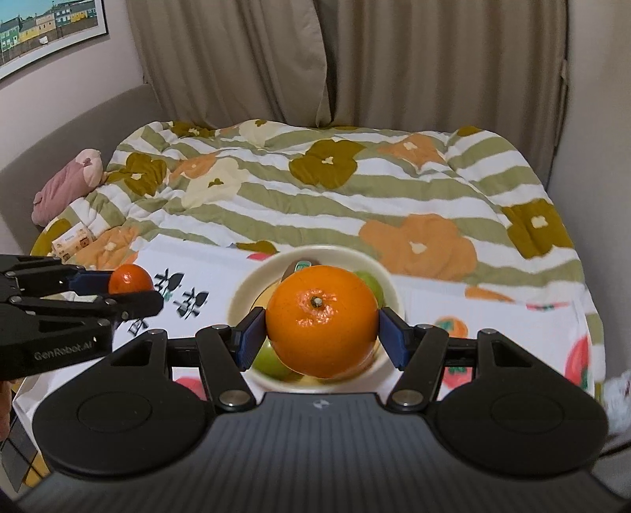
What's the distance to the pink stuffed toy from the camera position? I need it in centimetres. Digits only. -> 84.4
What's the straight distance from the orange located at column 320, row 316 over to the pink stuffed toy located at column 82, row 173? I need it in centimetres. Digits only. -> 121.0
11 centimetres wide hole, the orange located at column 320, row 316 pass or not
Write 1 for yes and 0 for no. -> 1
